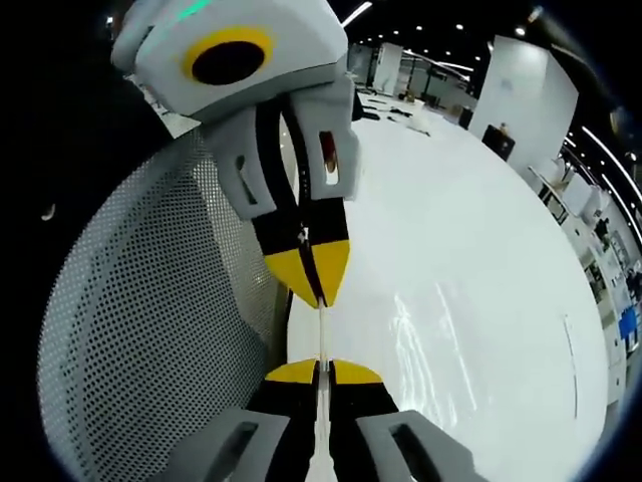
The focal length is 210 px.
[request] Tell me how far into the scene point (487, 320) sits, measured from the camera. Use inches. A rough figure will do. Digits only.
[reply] 8
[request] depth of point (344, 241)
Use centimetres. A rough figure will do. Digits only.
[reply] 11
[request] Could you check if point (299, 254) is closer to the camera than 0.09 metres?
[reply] No
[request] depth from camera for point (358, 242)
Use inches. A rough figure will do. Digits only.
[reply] 11
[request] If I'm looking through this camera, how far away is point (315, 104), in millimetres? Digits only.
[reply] 74
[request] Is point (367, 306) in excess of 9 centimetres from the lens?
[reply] Yes
